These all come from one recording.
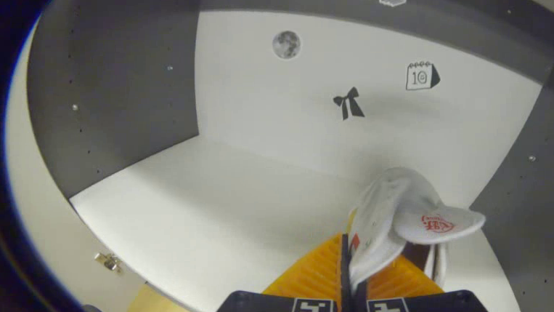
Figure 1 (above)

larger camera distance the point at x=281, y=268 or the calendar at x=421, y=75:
the calendar at x=421, y=75
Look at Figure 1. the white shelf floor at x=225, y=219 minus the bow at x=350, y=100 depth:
-3.7 centimeters
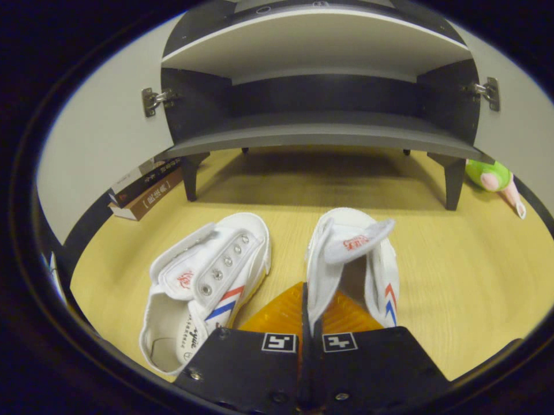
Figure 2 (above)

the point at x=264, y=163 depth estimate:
43.9 centimeters
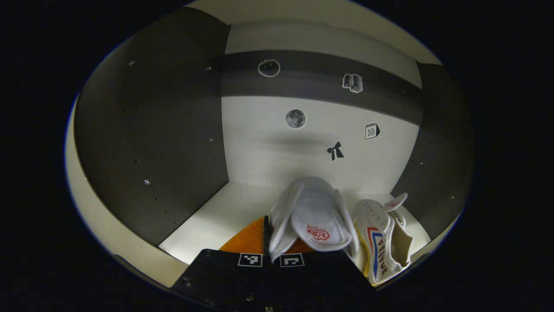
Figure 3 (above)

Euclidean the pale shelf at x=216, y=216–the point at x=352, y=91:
36.8 centimeters
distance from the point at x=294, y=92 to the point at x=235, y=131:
16.0 centimeters
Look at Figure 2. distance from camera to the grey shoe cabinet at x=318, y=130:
19.5 centimeters
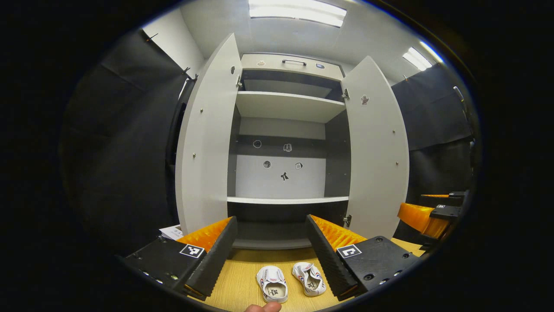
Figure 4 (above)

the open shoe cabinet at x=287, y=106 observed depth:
57.2 centimeters
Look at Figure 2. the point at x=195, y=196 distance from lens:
34.6 centimeters
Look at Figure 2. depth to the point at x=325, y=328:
8.1 centimeters
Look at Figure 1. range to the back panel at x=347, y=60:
25.0 centimeters
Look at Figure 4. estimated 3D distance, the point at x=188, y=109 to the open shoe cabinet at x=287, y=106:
46.5 centimeters
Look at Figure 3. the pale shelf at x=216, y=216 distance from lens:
21.9 centimeters
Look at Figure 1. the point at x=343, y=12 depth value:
21.8 centimeters
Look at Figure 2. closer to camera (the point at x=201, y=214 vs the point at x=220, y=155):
the point at x=201, y=214
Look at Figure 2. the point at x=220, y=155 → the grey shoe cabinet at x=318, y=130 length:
45.5 centimeters
